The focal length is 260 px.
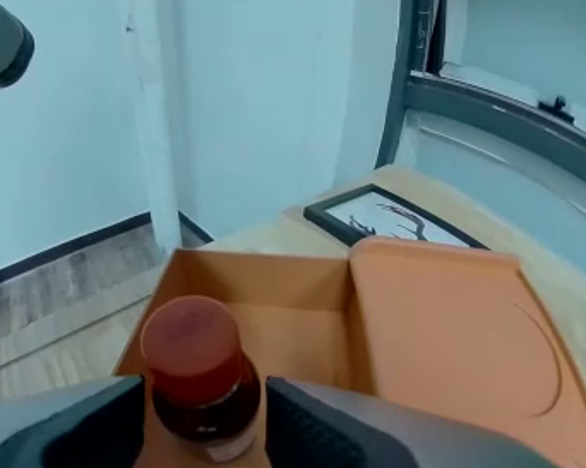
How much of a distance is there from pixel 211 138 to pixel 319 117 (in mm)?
561

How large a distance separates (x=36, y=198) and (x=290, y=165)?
4.209 ft

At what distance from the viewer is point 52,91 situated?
0.78 meters

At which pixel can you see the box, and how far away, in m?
(292, 314), 0.203 m

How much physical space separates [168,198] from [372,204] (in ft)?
3.12

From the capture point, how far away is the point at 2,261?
808 mm

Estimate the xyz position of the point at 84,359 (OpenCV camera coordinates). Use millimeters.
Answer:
(-147, 95, 135)

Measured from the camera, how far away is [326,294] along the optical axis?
0.645 ft

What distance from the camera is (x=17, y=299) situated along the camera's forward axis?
787 mm

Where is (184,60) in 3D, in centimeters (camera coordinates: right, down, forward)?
(-41.3, -76.6, 94.3)

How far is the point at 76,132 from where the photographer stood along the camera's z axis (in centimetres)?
94.8

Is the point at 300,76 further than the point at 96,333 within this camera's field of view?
Yes

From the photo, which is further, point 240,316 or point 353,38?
point 353,38

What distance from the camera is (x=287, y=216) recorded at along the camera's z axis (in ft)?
1.11

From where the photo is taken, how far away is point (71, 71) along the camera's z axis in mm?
806

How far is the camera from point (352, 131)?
0.67m

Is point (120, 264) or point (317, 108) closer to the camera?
point (317, 108)

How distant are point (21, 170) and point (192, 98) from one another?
933 mm

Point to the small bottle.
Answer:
(201, 366)
